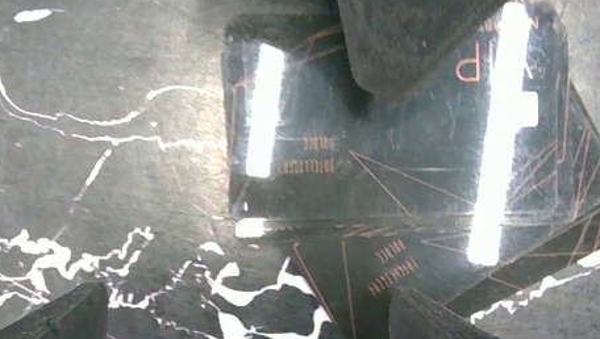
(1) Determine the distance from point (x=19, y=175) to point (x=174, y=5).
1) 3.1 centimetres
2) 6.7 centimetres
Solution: 2)
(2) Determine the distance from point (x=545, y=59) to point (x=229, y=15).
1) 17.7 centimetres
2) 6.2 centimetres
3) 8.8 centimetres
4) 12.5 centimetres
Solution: 3)
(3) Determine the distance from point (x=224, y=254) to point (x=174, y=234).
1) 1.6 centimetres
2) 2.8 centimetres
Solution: 1)
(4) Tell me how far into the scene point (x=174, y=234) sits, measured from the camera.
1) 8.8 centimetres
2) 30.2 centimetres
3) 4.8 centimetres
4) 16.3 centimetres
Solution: 4)
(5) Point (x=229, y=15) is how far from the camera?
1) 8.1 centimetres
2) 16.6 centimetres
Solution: 2)
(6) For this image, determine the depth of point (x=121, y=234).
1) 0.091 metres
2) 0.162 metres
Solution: 2)
